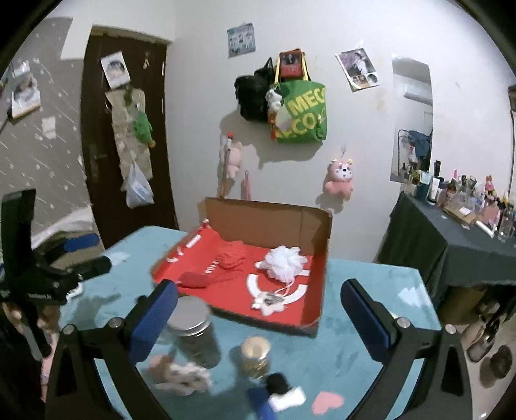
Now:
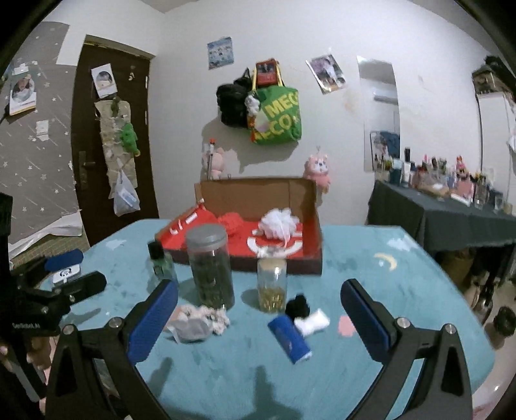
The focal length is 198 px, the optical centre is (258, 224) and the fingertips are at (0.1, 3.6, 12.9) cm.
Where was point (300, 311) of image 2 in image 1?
[278, 388]
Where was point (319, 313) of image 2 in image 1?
[297, 391]
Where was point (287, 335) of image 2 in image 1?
[261, 409]
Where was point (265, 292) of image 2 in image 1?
[247, 366]
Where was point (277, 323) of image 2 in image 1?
[255, 393]
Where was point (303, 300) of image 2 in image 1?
[283, 379]
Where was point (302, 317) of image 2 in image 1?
[278, 394]
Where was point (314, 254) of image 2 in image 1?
[311, 325]
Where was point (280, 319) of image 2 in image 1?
[259, 390]
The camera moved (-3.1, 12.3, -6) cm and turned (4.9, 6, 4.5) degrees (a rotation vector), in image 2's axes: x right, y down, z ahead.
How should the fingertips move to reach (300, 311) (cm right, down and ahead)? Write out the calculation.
Match in image 1: (278, 388)
Lens distortion: too large to triangulate
Depth by eye ≈ 23.7 cm
Right of the camera ≈ 5.4 cm
Down from the camera ≈ 11.4 cm
Offset = (right, down, depth) − fingertips = (5.4, 11.4, 23.7) − (0.1, 3.6, 12.9) = (5.3, 7.8, 10.8) cm
Would closing now pinch that exact spot? no
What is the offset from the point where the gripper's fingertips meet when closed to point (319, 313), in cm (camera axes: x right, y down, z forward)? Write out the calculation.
Match in image 1: (297, 391)
Lens distortion: too large to triangulate
Depth by eye ≈ 23.9 cm
Right of the camera ≈ 8.3 cm
Down from the camera ≈ 12.0 cm
Offset = (right, down, depth) − fingertips = (8.3, 12.0, 23.9) − (0.1, 3.6, 12.9) = (8.2, 8.4, 11.0) cm
Would closing now pinch that exact spot? no
